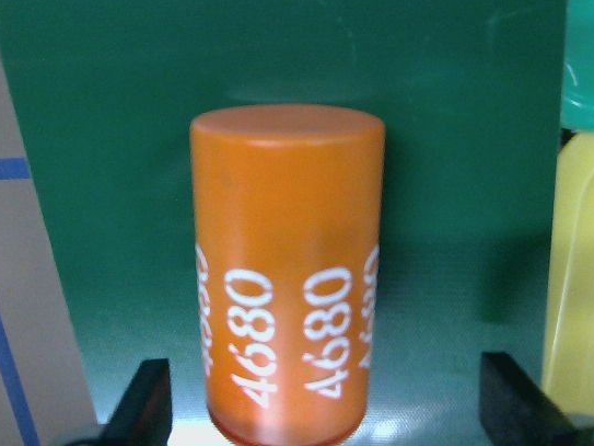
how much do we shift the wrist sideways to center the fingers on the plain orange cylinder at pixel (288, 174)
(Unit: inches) left 0.4
